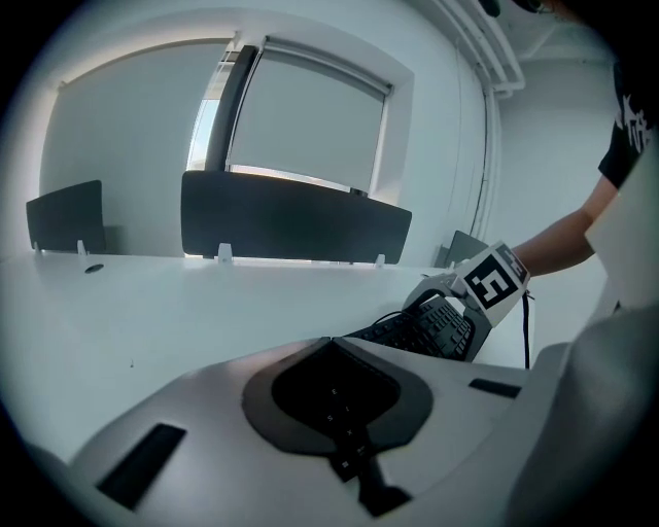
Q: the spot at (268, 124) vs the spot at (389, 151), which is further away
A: spot at (389, 151)
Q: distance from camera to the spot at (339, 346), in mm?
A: 93
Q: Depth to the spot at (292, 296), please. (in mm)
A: 314
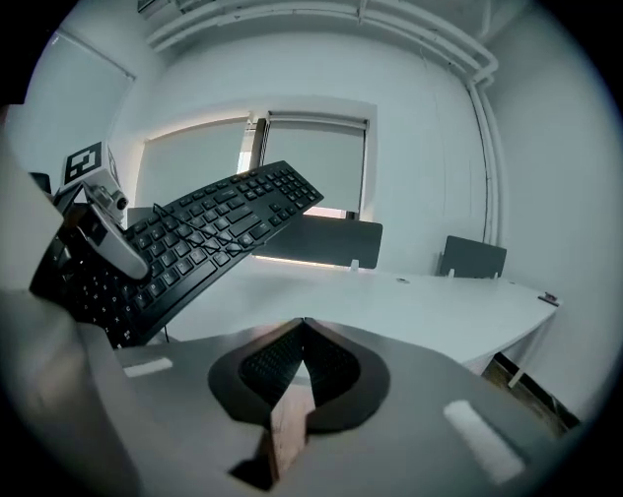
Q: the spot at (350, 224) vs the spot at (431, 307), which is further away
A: spot at (350, 224)
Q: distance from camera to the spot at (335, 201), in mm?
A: 936
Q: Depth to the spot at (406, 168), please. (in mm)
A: 709
